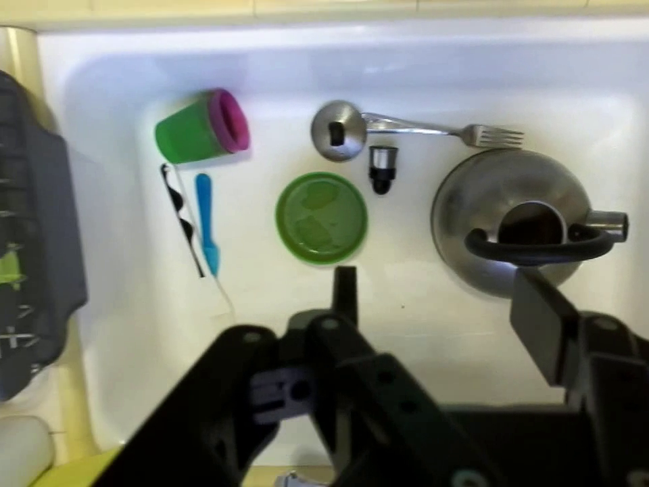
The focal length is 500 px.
In three-dimensional space, how far apart are the fork at 428,128 and the sink at 407,351?
A) 0.172 m
B) 0.095 m
C) 0.308 m
D) 0.554 m
C)
In three-dimensional space, how far apart are the spot at 472,210 and the green bowl at 321,218?
A) 0.365 m
B) 0.191 m
B)
In three-dimensional space, how far apart are the kettle at 469,209 and the spot at 629,322?
A) 0.457 m
B) 0.281 m
C) 0.743 m
D) 0.173 m
B)
In three-dimensional space, how far apart are the spot at 592,80 and the spot at 196,216?
A) 0.531 m
B) 0.254 m
A)
In three-dimensional space, how far apart are the spot at 67,393 and the spot at 42,116?
A) 0.201 m
B) 0.300 m
B)
From this vantage point, how far off is the kettle at 469,209?
A) 0.576 m
B) 0.303 m
A)
Which of the spot at 42,116 and the spot at 319,276 is at the front, depth-wise?
A) the spot at 42,116
B) the spot at 319,276
A)
What distance is the spot at 67,393 from the camera at?
A) 0.289 m
B) 0.149 m
C) 0.077 m
D) 0.562 m
D)
